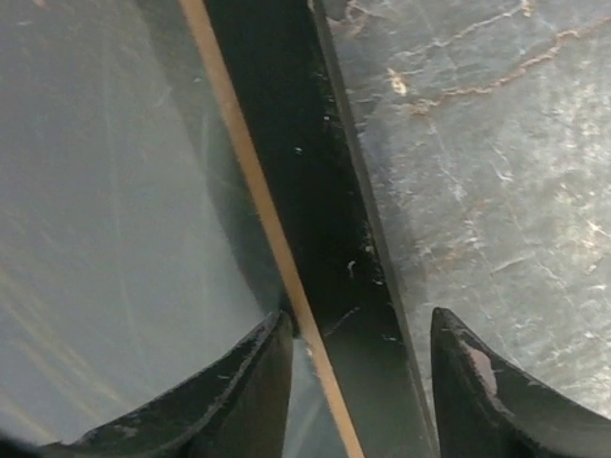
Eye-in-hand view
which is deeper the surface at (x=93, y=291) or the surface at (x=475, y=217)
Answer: surface at (x=93, y=291)
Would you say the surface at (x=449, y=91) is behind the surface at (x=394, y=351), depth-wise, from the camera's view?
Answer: No.
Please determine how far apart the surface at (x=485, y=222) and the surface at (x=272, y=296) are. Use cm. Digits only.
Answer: 6.2
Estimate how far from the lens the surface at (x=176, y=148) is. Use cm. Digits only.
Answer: 14.5
